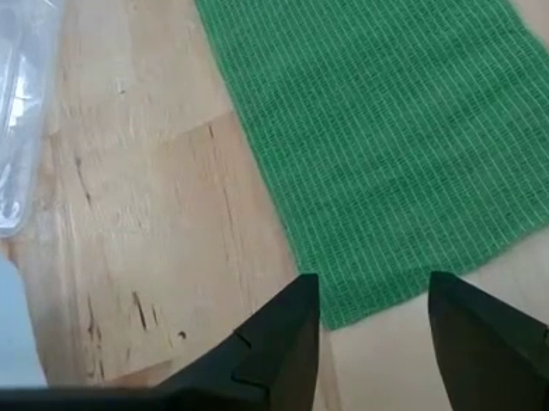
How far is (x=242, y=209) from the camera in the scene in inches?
6.52

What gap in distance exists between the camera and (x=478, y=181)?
0.435 feet

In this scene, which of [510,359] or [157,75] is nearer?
[510,359]

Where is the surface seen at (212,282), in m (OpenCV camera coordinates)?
(-0.021, 0.027, 0.163)

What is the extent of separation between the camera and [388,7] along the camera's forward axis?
0.537 feet

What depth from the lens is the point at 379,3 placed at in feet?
0.54

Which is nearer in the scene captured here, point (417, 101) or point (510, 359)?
point (510, 359)

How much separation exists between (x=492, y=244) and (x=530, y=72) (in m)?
0.06

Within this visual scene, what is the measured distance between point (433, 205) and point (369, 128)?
0.112 ft

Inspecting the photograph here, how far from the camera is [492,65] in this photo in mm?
140

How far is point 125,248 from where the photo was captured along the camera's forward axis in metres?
0.18

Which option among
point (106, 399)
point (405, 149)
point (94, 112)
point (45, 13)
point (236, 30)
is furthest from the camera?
point (45, 13)

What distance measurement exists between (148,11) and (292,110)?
0.310ft

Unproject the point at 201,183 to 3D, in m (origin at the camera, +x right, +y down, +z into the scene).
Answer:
(-0.027, -0.008, 0.177)

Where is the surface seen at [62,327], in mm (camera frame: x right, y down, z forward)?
(-82, 48, 186)

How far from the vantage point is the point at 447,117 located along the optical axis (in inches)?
5.59

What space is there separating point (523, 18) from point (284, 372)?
138mm

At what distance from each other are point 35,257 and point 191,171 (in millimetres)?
80

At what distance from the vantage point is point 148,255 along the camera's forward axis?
0.18m

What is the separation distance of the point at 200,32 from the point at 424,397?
0.16 meters

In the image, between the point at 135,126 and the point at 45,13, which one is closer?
the point at 135,126

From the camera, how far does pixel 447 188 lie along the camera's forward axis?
0.447 ft

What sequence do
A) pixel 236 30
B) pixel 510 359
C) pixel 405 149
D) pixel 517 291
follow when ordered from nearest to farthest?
pixel 510 359 → pixel 517 291 → pixel 405 149 → pixel 236 30
